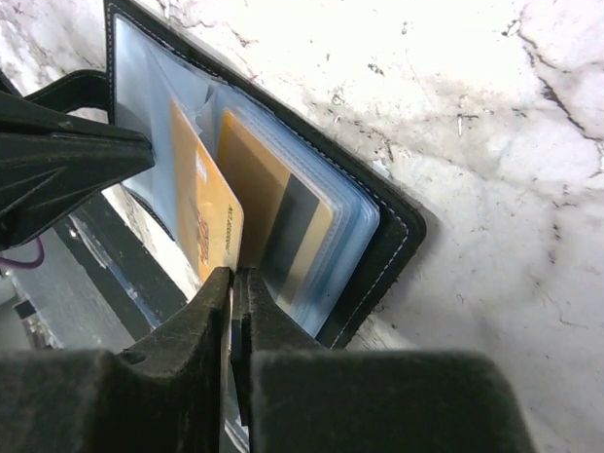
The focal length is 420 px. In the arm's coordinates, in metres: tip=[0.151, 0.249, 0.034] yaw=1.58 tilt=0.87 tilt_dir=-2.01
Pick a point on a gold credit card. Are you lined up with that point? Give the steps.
Gold credit card: at (210, 211)
Spot straight below the gripper: (280, 248)
Offset right in the image ≈ -0.015 m
Offset up in the image ≈ 0.018 m
Image right, in the arm's axes = (cos(yaw), sin(yaw)) = (cos(1.58), sin(1.58)) = (-0.009, 1.000)
Image up, in the arm's axes = (-sin(yaw), cos(yaw)) = (-1.000, -0.009)
Move = offset right × image right + offset up × image up = -0.015 × (-0.009, 1.000) + 0.018 × (-1.000, -0.009) = (-0.018, -0.015) m
Target = tip + move = (0.151, 0.249) + (-0.018, -0.015) = (0.133, 0.234) m
Distance to move = √((-0.018)² + (-0.015)²) = 0.023 m
Lined up (within 0.02 m)? 0.023 ≥ 0.02, so no
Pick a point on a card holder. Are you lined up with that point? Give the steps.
Card holder: at (198, 75)
Spot straight below the gripper: (280, 248)
Offset right in the image ≈ -0.030 m
Offset up in the image ≈ 0.061 m
Image right, in the arm's axes = (cos(yaw), sin(yaw)) = (cos(1.58), sin(1.58)) = (-0.009, 1.000)
Image up, in the arm's axes = (-sin(yaw), cos(yaw)) = (-1.000, -0.009)
Move = offset right × image right + offset up × image up = -0.030 × (-0.009, 1.000) + 0.061 × (-1.000, -0.009) = (-0.061, -0.031) m
Target = tip + move = (0.151, 0.249) + (-0.061, -0.031) = (0.090, 0.218) m
Distance to move = √((-0.061)² + (-0.031)²) = 0.068 m
Lined up (within 0.02 m)? 0.068 ≥ 0.02, so no
